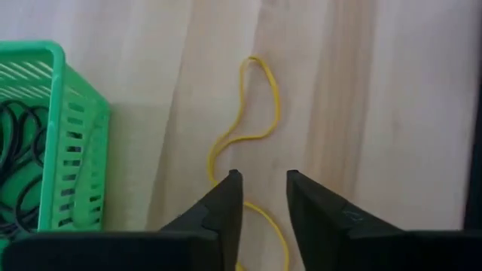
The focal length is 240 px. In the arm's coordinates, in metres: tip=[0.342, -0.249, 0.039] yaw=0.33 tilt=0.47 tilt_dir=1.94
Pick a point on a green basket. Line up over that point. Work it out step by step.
Green basket: pixel (53, 135)
Spot straight below the gripper: (260, 176)
Offset right in the image ≈ -0.094 m
Offset up in the image ≈ 0.019 m
Image right, in the arm's axes = (cos(yaw), sin(yaw)) = (cos(0.33), sin(0.33)) = (0.946, 0.324)
Image up, in the arm's axes = (-sin(yaw), cos(yaw)) = (-0.324, 0.946)
Move = offset right × image right + offset up × image up = -0.094 × (0.946, 0.324) + 0.019 × (-0.324, 0.946) = (-0.095, -0.012) m
Target = tip + move = (0.342, -0.249) + (-0.095, -0.012) = (0.247, -0.261) m
Length of the move = √((-0.095)² + (-0.012)²) = 0.096 m
Already lined up (within 0.02 m)? 0.096 ≥ 0.02, so no
